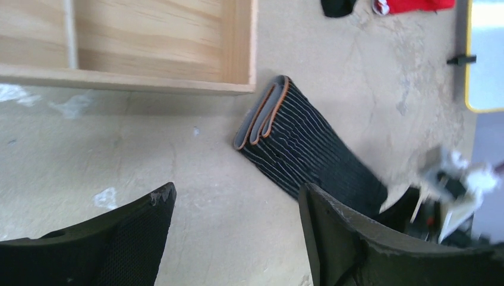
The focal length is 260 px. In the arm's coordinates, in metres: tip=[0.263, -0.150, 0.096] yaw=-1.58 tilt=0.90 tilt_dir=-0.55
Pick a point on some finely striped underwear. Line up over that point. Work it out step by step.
Finely striped underwear: pixel (287, 140)
Going straight down, the gripper lands at: (190, 165)
Error right in the picture ≈ 0.084 m
Error up in the picture ≈ 0.022 m
Picture right, in the arm's axes = (cos(yaw), sin(yaw)) = (cos(-1.58), sin(-1.58)) = (-0.009, -1.000)
Picture up, in the arm's axes = (-sin(yaw), cos(yaw)) = (1.000, -0.009)
Move = error right × picture right + error up × picture up = 0.084 × (-0.009, -1.000) + 0.022 × (1.000, -0.009) = (0.021, -0.084) m
New position = tip + move = (0.263, -0.150) + (0.021, -0.084) = (0.284, -0.234) m
Distance to move = √(0.021² + (-0.084)²) = 0.087 m
Lined up already (within 0.02 m)? 0.087 ≥ 0.02, so no
